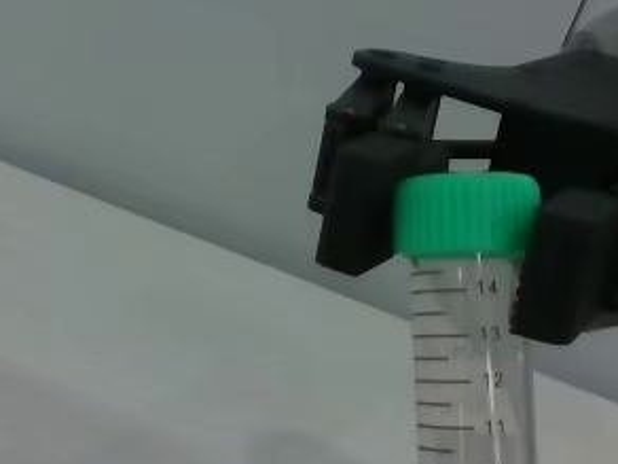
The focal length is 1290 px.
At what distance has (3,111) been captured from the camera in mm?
792

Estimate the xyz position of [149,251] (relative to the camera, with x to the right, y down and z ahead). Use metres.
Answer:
(-0.093, 0.011, 0.751)

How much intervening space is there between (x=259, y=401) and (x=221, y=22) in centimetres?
24.9

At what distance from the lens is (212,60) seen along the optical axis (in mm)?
775

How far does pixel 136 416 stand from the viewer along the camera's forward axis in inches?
22.66

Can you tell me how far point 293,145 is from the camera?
0.789 metres

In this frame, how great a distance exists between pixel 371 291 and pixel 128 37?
0.221 m

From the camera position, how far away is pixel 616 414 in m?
0.793

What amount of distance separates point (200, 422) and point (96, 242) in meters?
0.176

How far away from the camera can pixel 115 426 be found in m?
0.561

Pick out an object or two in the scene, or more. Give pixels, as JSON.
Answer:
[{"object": "test tube", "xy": [466, 378]}]

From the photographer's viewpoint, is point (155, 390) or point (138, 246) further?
point (138, 246)

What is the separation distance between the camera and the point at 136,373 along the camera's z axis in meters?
0.610

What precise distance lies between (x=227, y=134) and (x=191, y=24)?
7.1 centimetres

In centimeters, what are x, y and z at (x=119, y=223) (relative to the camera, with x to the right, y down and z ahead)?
(-11.4, -0.5, 77.1)

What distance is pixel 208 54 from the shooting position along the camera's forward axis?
0.774 m

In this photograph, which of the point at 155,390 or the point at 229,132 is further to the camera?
the point at 229,132
